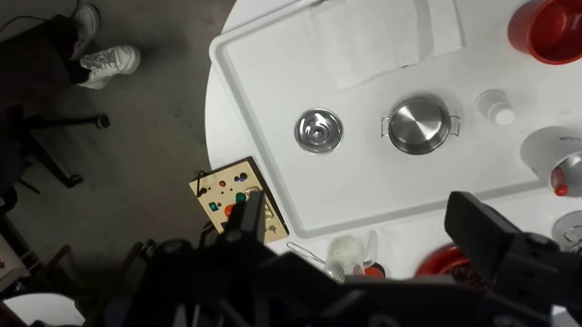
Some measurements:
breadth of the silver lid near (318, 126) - 9.4cm
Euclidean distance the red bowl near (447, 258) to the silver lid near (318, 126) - 37.7cm
